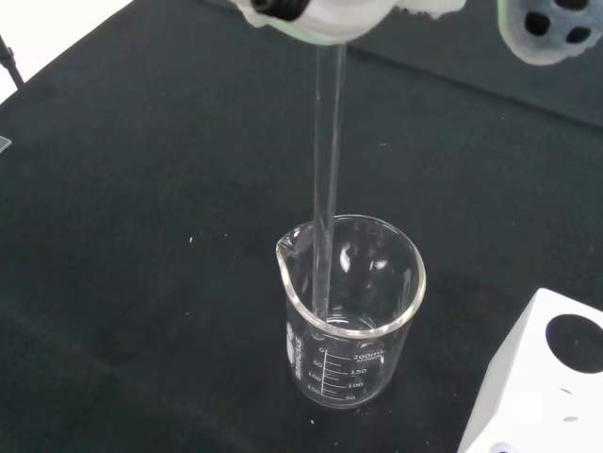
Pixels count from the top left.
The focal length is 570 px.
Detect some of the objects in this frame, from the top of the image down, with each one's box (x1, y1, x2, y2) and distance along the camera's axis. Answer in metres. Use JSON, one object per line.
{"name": "glass beaker", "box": [277, 215, 426, 409], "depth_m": 0.274}
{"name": "white box with holes", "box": [459, 289, 603, 453], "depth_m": 0.248}

